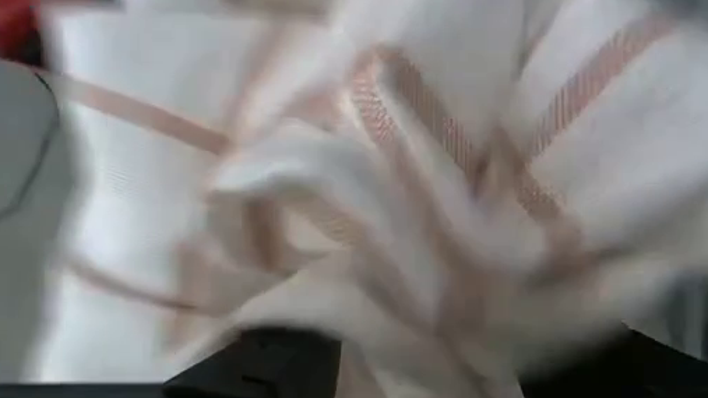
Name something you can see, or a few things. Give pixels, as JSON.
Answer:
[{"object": "cloth", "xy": [416, 379]}]

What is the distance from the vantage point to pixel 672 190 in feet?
0.264

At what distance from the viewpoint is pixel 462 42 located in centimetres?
9.3

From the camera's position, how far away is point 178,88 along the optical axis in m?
0.123

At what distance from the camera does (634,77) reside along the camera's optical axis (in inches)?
3.29

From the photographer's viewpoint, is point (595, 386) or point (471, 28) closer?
point (595, 386)

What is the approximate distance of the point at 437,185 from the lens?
0.088 metres

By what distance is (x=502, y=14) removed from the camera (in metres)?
0.092

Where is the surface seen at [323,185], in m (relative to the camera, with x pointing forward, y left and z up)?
(0.088, 0.006, 0.003)

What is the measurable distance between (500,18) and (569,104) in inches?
0.89

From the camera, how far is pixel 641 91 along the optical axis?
83 mm

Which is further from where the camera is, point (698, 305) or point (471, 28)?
point (698, 305)

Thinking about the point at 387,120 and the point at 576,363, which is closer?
the point at 576,363

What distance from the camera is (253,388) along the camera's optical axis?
0.057 meters

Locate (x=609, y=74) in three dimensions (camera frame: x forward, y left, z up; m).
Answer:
(0.085, -0.049, 0.024)

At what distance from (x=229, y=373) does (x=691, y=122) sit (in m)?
0.091

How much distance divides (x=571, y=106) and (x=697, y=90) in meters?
0.023
